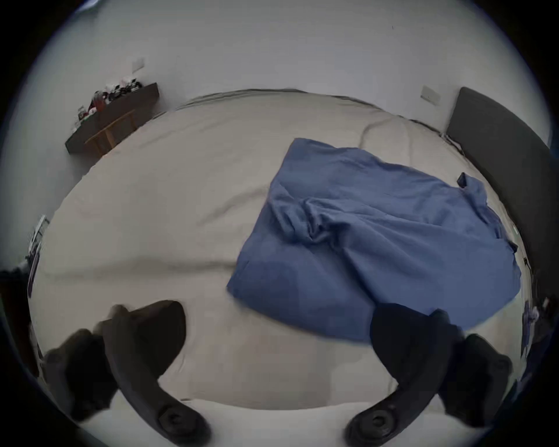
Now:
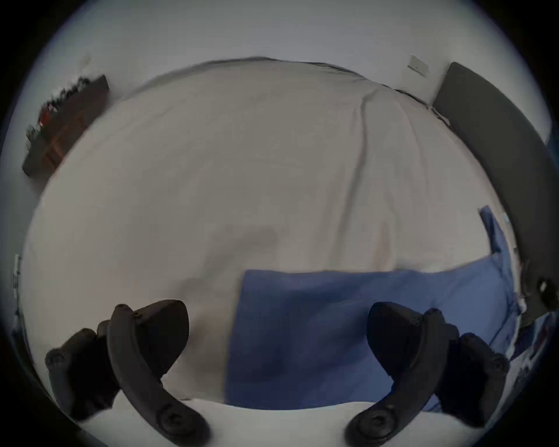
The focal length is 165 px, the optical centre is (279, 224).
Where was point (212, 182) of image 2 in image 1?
[262, 161]
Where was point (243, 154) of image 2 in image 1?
[281, 151]
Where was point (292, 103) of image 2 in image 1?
[315, 127]
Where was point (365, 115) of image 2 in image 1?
[370, 135]
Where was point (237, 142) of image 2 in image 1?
[277, 146]
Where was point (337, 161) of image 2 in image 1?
[339, 158]
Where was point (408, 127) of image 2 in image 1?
[410, 145]
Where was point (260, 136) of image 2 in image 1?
[292, 144]
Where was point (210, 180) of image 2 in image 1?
[261, 161]
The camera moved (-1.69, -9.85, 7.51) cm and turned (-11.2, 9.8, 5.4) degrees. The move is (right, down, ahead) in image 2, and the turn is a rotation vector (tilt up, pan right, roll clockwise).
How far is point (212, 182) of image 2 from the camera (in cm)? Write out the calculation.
In image 1: (262, 161)
Lens distortion: small
Without the rotation = (262, 161) rotated by (11.2, -9.8, -5.4) degrees = (221, 121)
Disparity in y = 121 - 182 = -61 px
Pixels from centre = 121 - 224 = -103 px
Depth = (focal length × move down - pixels from centre × move ahead) / disparity = (165 × (-9.85) - (-103) × 7.51) / (-61) = (-1625.25 - (-773.53)) / (-61) = -851.72 / (-61) = 14.0 cm
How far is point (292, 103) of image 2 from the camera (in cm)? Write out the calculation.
In image 1: (315, 127)
Lens distortion: too large to triangulate
Depth ≈ 23.0 cm
